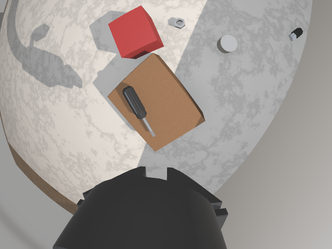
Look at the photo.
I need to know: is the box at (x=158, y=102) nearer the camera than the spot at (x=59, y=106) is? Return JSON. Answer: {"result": true}
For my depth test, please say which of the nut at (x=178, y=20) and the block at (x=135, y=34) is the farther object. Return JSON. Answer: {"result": "nut"}
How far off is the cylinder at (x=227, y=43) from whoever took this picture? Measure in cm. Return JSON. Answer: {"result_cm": 16.0}
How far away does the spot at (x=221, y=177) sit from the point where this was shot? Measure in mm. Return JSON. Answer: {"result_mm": 290}
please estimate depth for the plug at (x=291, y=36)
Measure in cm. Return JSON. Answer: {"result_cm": 13.4}
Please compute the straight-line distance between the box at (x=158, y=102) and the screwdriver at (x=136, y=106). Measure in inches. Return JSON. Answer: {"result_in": 1.3}
